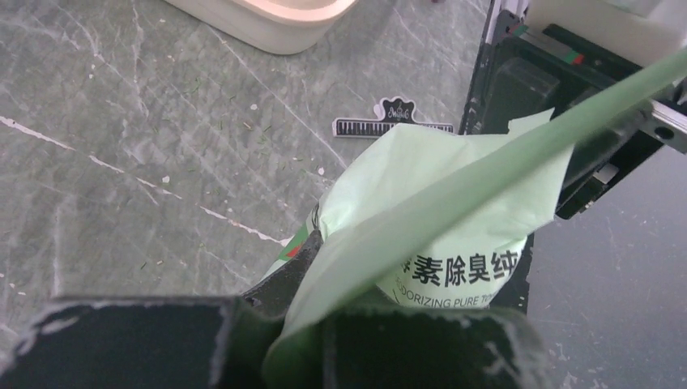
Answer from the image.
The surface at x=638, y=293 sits 42.5cm from the camera.
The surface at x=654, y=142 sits 14.0cm from the camera.
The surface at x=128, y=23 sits 34.3cm from the camera.
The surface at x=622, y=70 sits 12.8cm from the camera.
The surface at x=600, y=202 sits 46.0cm from the camera.
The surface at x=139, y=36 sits 34.3cm from the camera.
